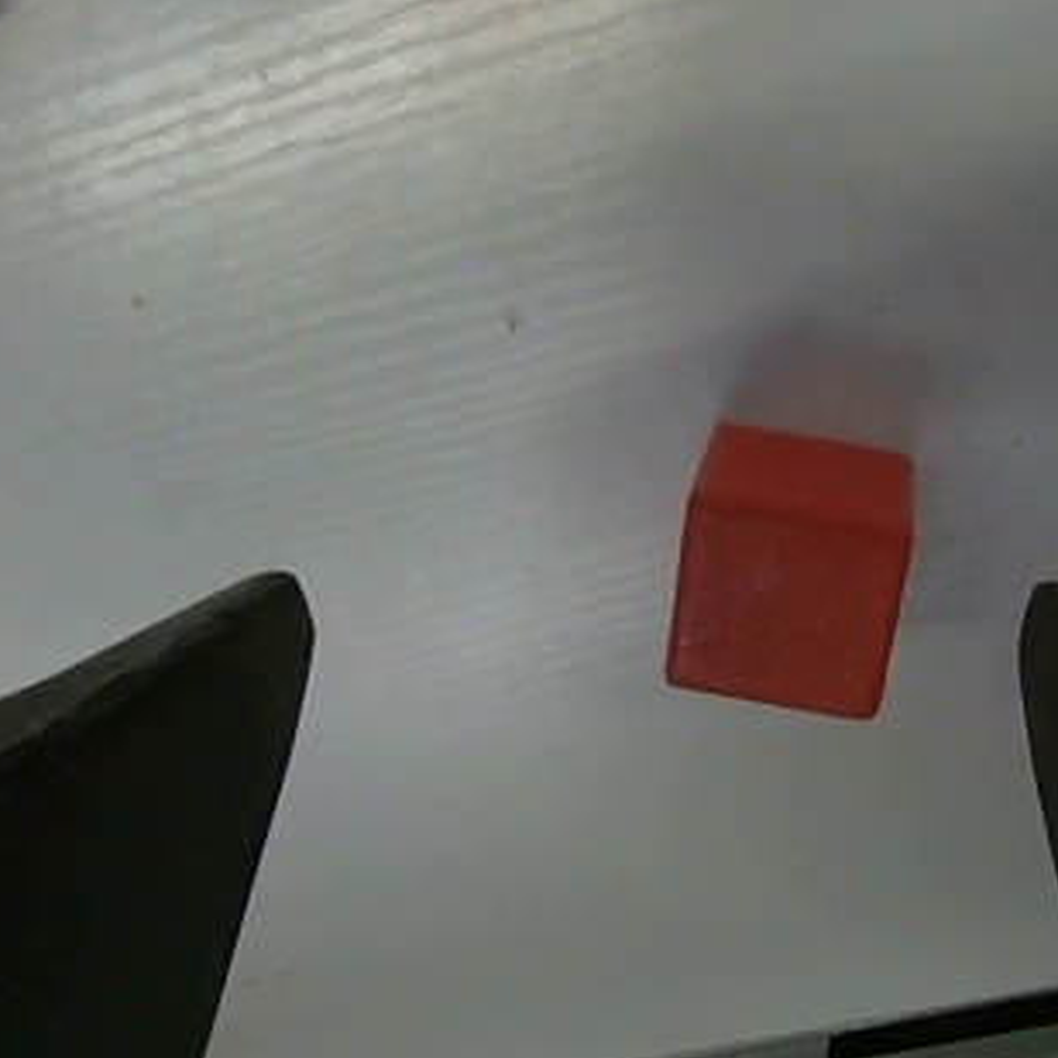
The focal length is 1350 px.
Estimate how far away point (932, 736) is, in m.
0.22
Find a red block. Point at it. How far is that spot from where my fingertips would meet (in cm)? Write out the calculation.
Where the fingertips would meet: at (657, 617), depth: about 14.9 cm
Red block: at (798, 537), depth: about 17.5 cm
Forward = object depth - fingertip depth = 17.5 - 14.9 = 2.6 cm
Right of the fingertips: about 1.7 cm
Down from the fingertips: about -0.7 cm
Distance = sqrt(forward^2 + right^2 + down^2) = sqrt(2.6^2 + 1.7^2 + (-0.7)^2) = 3.2 cm
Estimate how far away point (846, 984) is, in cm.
23.4
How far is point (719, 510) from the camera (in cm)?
17.5
